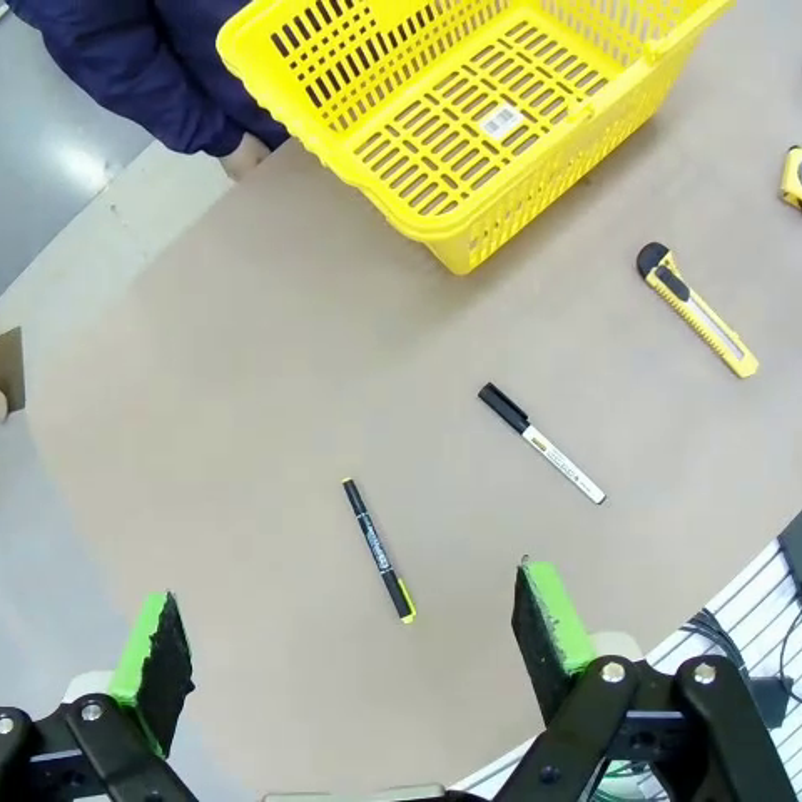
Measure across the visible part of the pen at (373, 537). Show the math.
Physical span ≈ 13.5 cm
Opposite edges: (347, 480), (412, 622)
Span in the image = √((412 − 347)² + (622 − 480)²) = 156 px
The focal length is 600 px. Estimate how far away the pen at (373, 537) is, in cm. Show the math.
Depth = focal length × physical span / span in the image = 600 × 13.5 / 156 = 51.9 cm
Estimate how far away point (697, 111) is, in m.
0.459
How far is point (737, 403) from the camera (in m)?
0.433
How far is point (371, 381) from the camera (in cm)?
53.0
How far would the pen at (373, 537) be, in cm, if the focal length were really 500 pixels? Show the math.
Depth = focal length × physical span / span in the image = 500 × 13.5 / 156 = 43.3 cm
